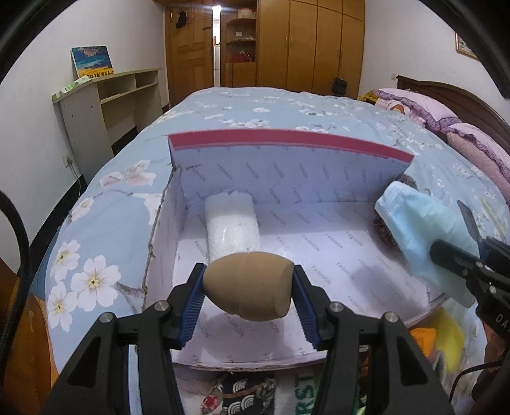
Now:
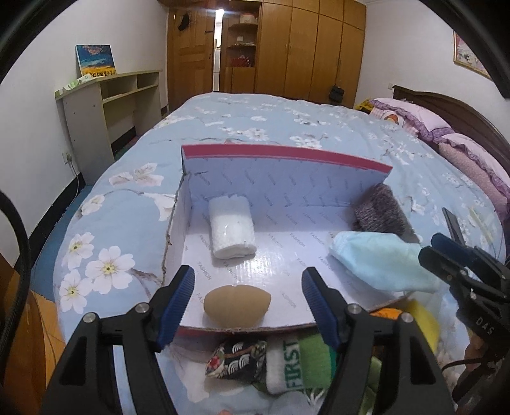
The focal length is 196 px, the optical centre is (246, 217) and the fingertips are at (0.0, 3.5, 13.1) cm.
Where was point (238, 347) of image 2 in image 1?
[241, 386]
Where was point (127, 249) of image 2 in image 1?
[112, 259]
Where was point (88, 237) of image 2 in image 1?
[74, 245]
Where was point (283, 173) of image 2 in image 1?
[292, 164]
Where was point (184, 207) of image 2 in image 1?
[175, 209]
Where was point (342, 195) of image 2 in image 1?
[359, 189]
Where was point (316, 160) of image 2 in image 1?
[330, 147]
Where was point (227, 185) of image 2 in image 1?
[226, 181]
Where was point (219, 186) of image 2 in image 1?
[217, 181]
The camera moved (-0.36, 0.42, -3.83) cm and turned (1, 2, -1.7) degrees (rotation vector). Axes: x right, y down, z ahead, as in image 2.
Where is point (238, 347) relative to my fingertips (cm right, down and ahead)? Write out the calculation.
Same point in image 1: (241, 386)
Lens distortion: too large to triangulate
Depth ≈ 11.5 cm
Right of the camera ≈ -0.5 cm
Down from the camera ≈ 9.0 cm
Offset = (right, down, depth) − fingertips = (-0.5, 9.0, 11.5) − (0.0, 3.5, 13.1) = (-0.5, 5.5, -1.6) cm
Is that point where the fingertips would close? no
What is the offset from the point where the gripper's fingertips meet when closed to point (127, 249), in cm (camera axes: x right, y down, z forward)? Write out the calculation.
Same point in image 1: (112, 259)
Lens distortion: too large to triangulate
Depth ≈ 19.2 cm
Right of the camera ≈ -13.6 cm
Down from the camera ≈ 3.6 cm
Offset = (right, down, depth) − fingertips = (-13.6, 3.6, 19.2) − (0.0, 3.5, 13.1) = (-13.6, 0.1, 6.1) cm
Is that point where the fingertips would close? no
